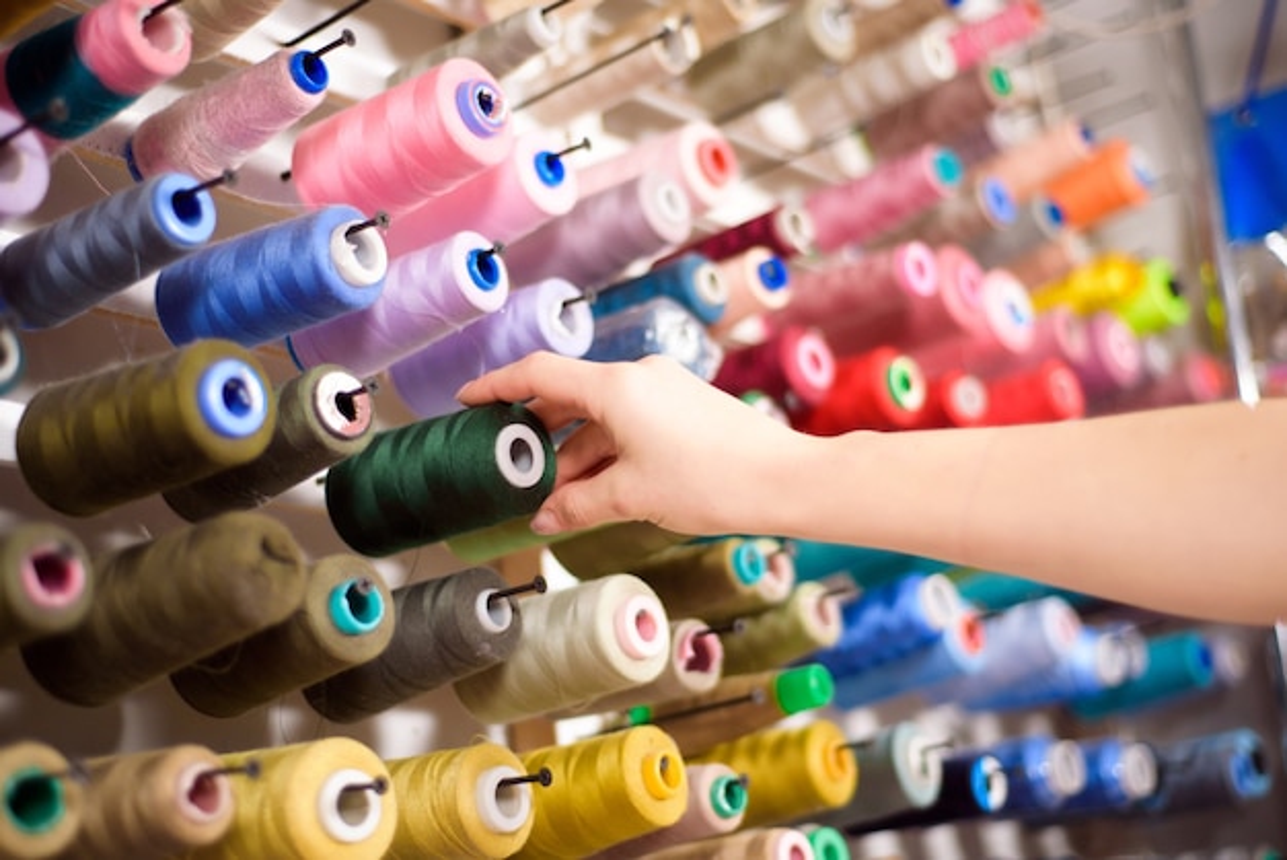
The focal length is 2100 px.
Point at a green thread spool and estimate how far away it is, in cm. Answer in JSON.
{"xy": [173, 607], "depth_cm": 69.4}
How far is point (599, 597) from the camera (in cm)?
82.7
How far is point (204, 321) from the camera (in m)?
0.78
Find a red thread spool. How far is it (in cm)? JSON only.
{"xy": [868, 396], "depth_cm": 102.2}
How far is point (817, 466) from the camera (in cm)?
77.8
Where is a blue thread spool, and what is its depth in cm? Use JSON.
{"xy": [274, 280], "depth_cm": 76.1}
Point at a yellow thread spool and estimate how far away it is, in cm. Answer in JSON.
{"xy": [790, 772], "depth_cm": 93.1}
